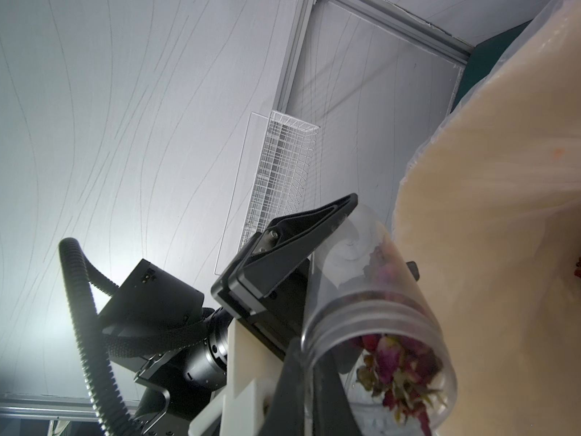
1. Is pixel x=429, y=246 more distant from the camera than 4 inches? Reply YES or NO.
YES
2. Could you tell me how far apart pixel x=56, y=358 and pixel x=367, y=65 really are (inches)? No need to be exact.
39 inches
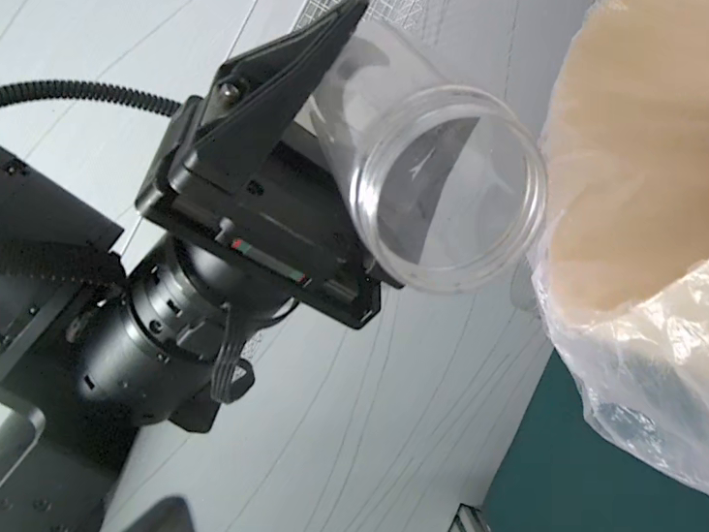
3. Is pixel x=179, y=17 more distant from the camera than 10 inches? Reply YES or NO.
YES
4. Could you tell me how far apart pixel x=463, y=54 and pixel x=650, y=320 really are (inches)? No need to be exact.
22 inches
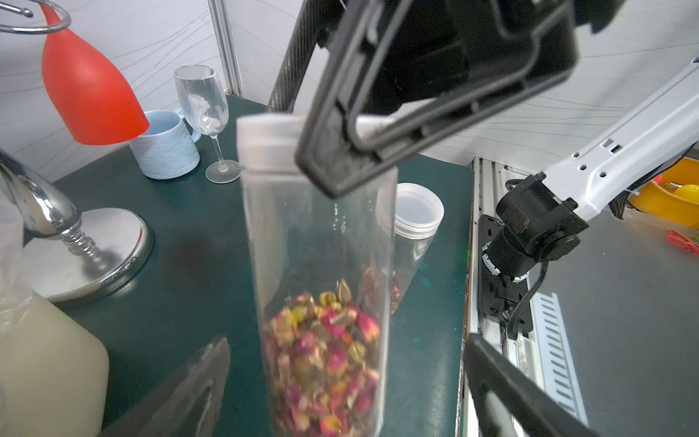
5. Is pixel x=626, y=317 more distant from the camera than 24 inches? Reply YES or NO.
NO
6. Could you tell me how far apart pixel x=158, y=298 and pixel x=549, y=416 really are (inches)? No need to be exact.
16 inches
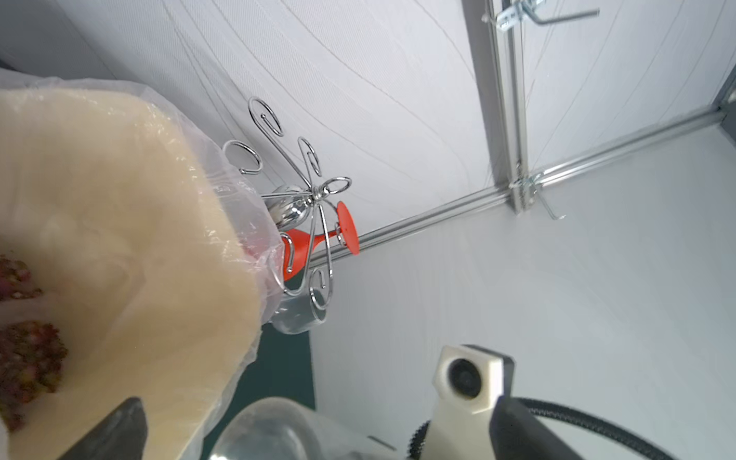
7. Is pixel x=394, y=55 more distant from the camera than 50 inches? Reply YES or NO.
NO
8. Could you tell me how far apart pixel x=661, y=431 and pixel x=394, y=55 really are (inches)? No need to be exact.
28 inches
